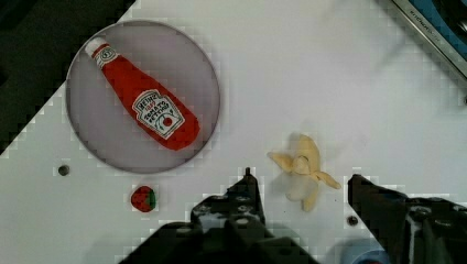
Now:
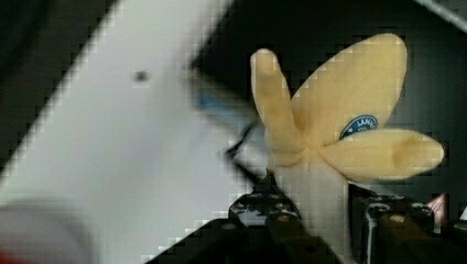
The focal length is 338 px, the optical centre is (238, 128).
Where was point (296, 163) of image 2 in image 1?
moved
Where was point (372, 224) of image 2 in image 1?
on the gripper
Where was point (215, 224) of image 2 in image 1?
on the gripper
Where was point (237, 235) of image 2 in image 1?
on the gripper
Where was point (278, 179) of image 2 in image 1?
on the gripper
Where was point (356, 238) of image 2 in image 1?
on the gripper
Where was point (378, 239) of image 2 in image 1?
on the gripper
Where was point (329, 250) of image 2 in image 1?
on the gripper
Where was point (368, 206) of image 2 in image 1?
on the gripper
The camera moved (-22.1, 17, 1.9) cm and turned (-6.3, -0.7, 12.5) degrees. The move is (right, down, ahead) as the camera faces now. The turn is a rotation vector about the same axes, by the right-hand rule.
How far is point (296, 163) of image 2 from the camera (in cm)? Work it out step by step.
Match in image 1: it moved, so can't triangulate
Depth by eye ≈ 16.1 cm
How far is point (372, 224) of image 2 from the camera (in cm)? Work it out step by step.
Match in image 1: it moves with the camera, so can't triangulate
Depth by eye ≈ 12.3 cm
